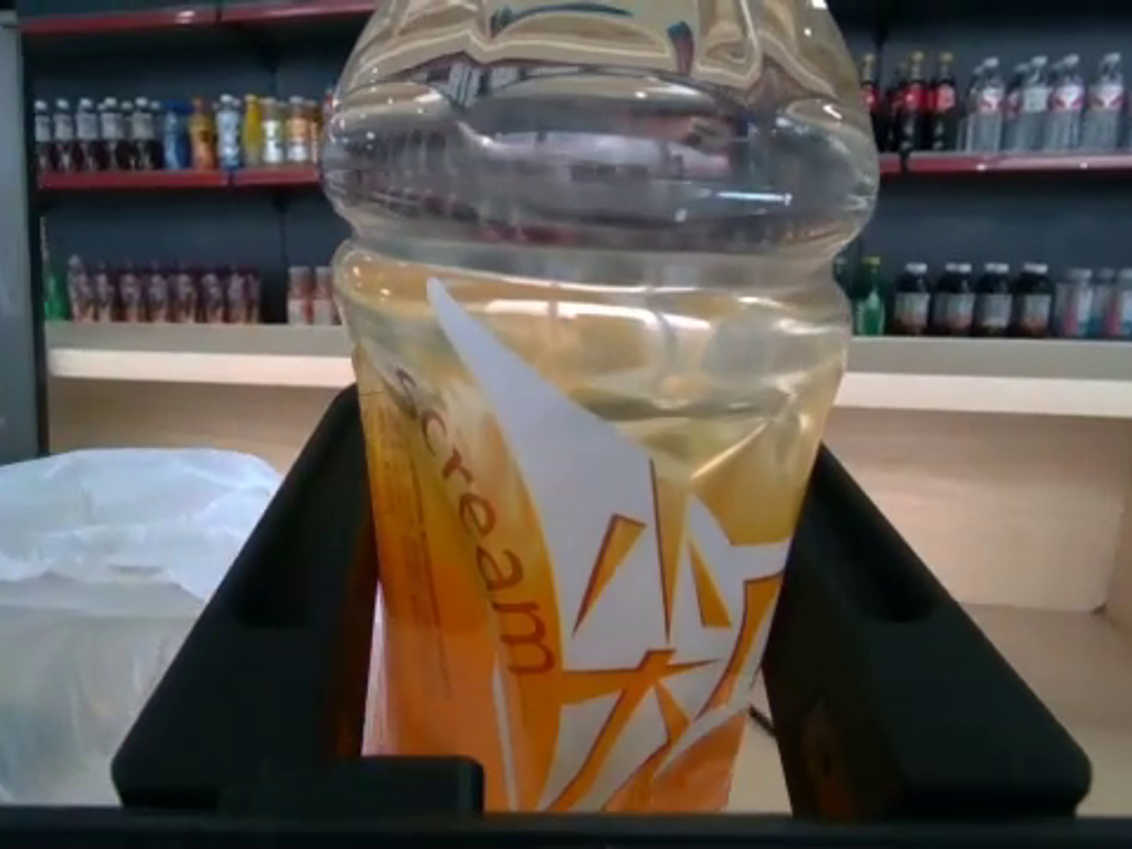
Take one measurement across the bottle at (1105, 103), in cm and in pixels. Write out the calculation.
Physical size ~ 19.7 cm
Edges: (1097, 152), (1114, 52)
Size in the image = sqrt((1114 - 1097)**2 + (152 - 52)**2) = 101 px
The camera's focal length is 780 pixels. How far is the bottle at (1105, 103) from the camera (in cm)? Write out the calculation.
Depth = focal length * physical size / size in the image = 780 * 19.7 / 101 = 152.1 cm
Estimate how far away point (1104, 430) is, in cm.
45.4
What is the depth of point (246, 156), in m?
1.67
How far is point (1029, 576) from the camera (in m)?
0.49
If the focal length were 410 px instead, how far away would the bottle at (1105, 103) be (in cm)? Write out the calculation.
Depth = focal length * physical size / size in the image = 410 * 19.7 / 101 = 80.0 cm
